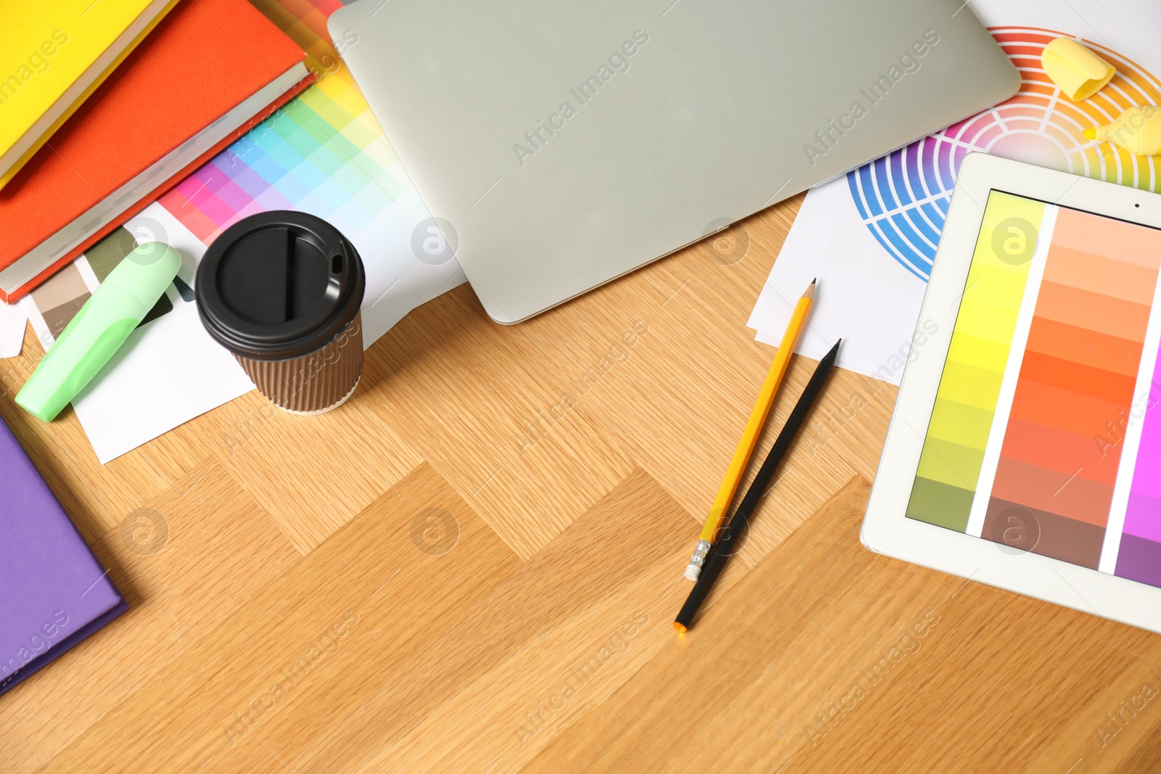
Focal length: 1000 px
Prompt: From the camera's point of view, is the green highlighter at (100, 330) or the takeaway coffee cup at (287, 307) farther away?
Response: the green highlighter

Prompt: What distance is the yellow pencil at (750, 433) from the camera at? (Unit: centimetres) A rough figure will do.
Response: about 57 centimeters

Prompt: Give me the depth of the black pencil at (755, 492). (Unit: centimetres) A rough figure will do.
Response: about 56 centimeters

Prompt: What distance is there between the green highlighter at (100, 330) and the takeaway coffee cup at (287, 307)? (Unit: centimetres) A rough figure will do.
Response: about 17 centimeters

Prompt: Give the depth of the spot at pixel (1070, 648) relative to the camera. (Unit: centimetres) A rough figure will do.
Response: about 55 centimeters

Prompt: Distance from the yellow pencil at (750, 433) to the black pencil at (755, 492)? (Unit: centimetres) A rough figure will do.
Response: about 3 centimeters

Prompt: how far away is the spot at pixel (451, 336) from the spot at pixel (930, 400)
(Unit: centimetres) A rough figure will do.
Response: about 28 centimeters

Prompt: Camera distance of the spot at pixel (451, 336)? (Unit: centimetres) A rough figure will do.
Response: about 59 centimeters

